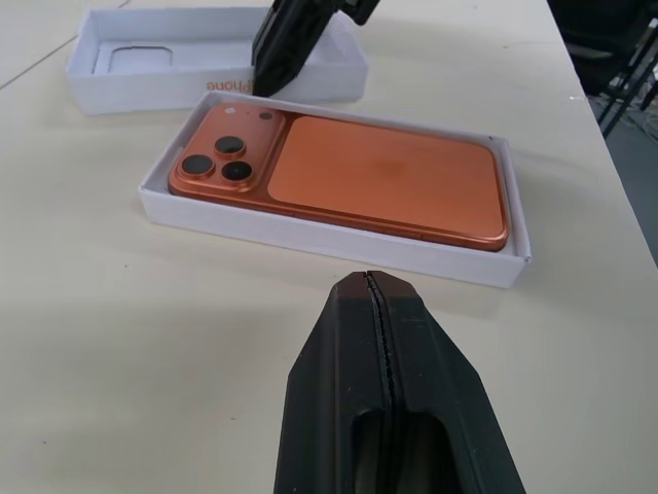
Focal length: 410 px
[request] what length is the white box at (467, 265)
Report lengths in mm.
[reply] I'd put the white box at (467, 265) at 172 mm.
